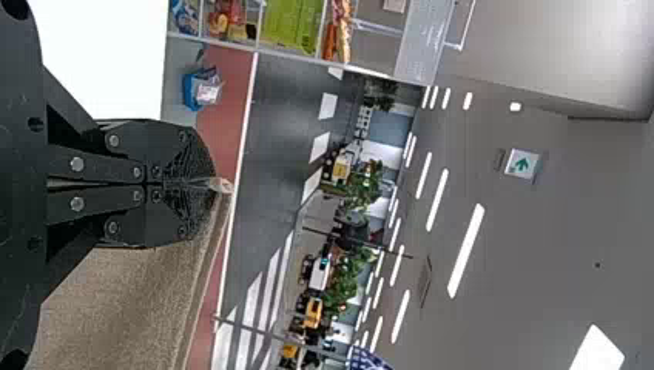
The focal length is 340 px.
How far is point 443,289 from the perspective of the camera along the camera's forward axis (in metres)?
4.82

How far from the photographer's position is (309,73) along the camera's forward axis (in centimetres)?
519.6

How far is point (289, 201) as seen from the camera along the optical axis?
6049 millimetres

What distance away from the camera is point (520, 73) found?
6.279 feet

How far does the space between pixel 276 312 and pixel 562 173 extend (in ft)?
21.08

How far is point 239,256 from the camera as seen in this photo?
407.0 centimetres

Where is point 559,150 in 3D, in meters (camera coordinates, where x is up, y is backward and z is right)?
(0.270, -2.687, 1.883)

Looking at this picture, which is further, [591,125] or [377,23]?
[591,125]

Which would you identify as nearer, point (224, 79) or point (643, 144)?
point (643, 144)

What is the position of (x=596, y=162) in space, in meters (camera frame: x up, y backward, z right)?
(0.140, -2.206, 1.795)

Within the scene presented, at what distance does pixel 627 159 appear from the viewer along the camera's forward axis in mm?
1949

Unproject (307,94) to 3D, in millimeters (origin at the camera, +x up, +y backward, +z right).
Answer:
(1457, -5481, -318)

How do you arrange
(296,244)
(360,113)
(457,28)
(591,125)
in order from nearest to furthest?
(457,28) → (591,125) → (296,244) → (360,113)

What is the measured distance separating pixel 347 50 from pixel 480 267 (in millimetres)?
3157

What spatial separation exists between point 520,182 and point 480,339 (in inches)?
62.75

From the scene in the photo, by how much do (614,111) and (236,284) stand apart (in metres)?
4.00

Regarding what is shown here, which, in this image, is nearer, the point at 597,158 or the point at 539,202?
the point at 597,158

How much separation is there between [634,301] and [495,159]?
2.54 metres

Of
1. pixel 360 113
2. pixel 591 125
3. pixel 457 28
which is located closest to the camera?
pixel 457 28

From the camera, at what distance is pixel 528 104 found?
2447 millimetres

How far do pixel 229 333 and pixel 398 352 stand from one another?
3.68m

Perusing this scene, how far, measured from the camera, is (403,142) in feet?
44.77

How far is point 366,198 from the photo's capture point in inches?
383.01
